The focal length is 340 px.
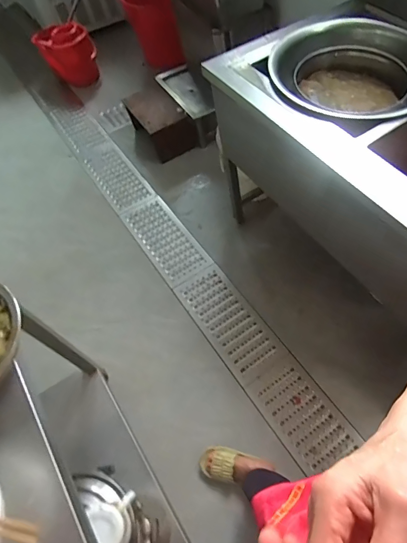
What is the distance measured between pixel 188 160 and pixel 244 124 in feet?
3.38

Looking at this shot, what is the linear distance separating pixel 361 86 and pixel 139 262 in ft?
4.03

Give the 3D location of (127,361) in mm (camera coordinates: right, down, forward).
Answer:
(-300, 383, 1507)

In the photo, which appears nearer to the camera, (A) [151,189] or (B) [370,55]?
(B) [370,55]

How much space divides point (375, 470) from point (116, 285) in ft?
5.29

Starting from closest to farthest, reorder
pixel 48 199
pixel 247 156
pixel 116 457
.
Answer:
pixel 116 457 → pixel 247 156 → pixel 48 199

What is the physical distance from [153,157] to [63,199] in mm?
540

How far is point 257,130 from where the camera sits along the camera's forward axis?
112.2cm

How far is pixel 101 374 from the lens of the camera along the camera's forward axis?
4.466 ft

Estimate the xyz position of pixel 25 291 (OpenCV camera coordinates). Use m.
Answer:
(-0.744, 0.098, 1.666)

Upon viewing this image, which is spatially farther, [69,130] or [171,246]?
[69,130]

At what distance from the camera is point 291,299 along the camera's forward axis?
1.47 metres

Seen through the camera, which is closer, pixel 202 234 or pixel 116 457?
pixel 116 457

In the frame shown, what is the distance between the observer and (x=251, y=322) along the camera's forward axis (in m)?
1.48

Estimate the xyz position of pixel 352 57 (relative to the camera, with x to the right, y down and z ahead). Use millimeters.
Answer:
(526, -740, 1156)

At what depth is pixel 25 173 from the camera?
7.276 ft

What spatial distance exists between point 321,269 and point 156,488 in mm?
1049

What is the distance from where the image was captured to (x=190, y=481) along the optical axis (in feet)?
3.76

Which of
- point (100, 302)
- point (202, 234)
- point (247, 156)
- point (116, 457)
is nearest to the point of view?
point (116, 457)

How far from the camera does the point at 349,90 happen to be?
1.18 metres

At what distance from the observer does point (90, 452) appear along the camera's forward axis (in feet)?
3.52

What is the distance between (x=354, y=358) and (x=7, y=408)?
108.8cm

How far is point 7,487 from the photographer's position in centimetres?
60.8
